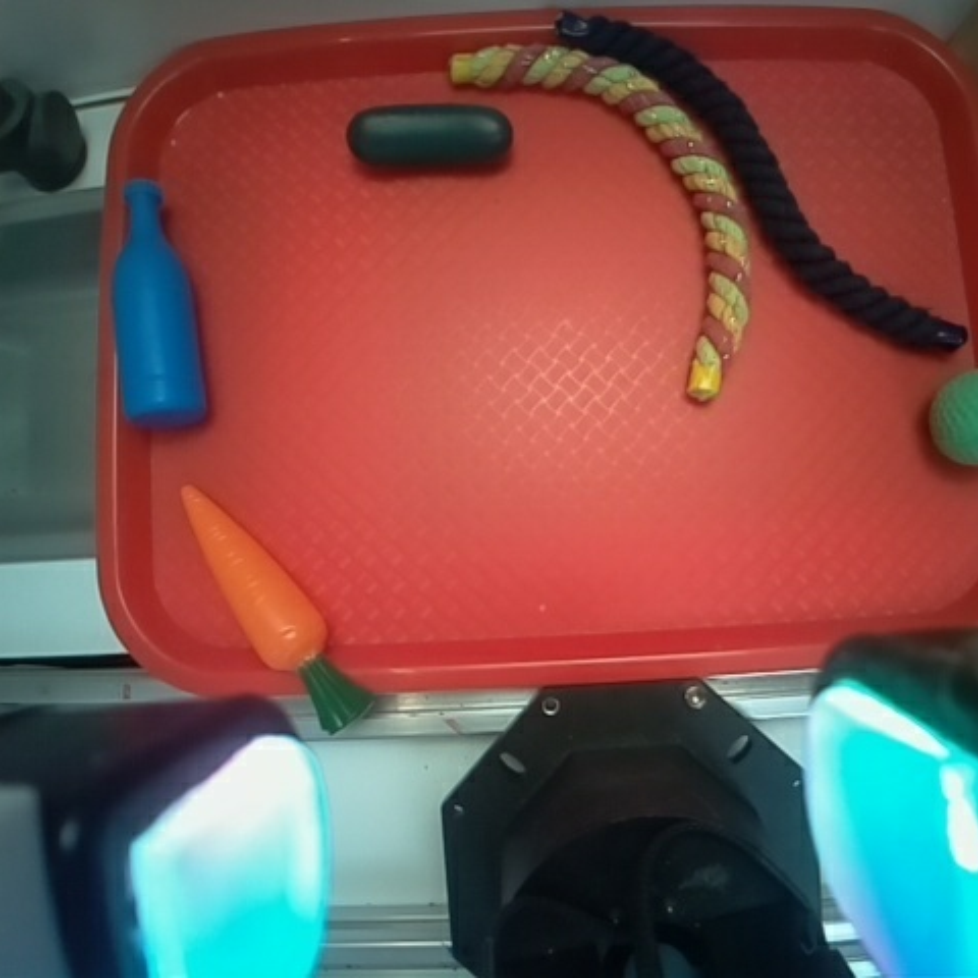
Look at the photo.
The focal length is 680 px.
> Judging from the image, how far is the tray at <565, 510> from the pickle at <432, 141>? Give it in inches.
7
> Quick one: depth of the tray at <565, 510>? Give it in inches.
12
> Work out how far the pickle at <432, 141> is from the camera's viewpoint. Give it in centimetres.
29
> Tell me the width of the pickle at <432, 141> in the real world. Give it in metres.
0.03
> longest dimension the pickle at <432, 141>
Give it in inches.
3
